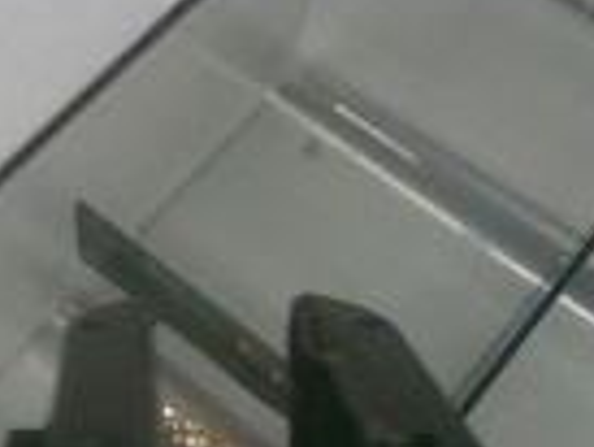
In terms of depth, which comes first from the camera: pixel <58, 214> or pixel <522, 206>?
Pixel <58, 214>

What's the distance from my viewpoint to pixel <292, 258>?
16.1 cm

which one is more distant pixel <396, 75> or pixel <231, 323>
Pixel <396, 75>

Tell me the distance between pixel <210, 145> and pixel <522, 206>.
5.5 cm

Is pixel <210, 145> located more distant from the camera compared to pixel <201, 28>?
Yes

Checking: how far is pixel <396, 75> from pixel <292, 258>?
4.2 cm

